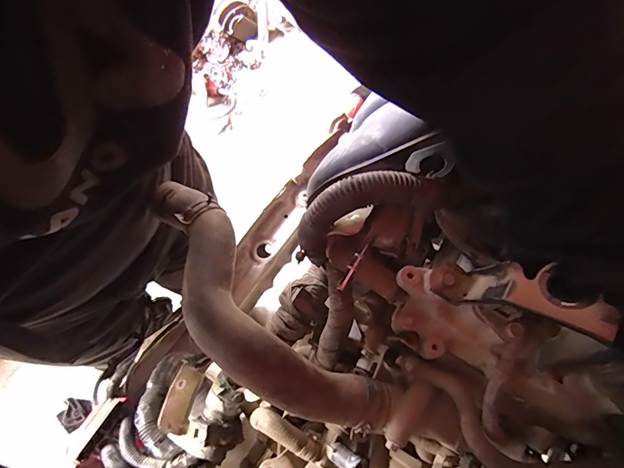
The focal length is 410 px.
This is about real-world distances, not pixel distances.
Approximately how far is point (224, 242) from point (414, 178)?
17.6 centimetres

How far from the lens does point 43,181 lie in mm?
217

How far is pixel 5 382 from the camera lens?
1331mm

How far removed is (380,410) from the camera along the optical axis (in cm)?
35.2

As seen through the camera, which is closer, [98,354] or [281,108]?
[98,354]

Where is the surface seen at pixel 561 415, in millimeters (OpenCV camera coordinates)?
(199, 144, 317)

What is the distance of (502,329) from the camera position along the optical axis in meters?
0.27

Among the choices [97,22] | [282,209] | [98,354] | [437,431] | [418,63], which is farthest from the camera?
[282,209]

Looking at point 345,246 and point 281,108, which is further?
point 281,108

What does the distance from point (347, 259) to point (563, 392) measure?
19.2 centimetres

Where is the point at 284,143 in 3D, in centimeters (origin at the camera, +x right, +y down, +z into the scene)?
(-11.4, -38.7, 175.1)

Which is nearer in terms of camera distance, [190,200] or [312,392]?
[312,392]

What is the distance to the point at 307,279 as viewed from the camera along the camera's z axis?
1.428 feet

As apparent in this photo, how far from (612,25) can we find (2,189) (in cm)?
31.8

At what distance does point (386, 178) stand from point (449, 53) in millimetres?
87

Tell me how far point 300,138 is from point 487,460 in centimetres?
157.4

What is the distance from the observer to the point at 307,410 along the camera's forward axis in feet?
1.07

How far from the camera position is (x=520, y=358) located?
29.9 centimetres

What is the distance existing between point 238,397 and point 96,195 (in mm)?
281

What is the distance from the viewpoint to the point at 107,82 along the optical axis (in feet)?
0.73

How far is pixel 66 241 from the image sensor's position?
28.9cm

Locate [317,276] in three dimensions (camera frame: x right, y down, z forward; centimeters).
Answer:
(0.6, 4.5, 43.8)

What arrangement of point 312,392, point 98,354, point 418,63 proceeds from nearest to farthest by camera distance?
point 418,63
point 312,392
point 98,354
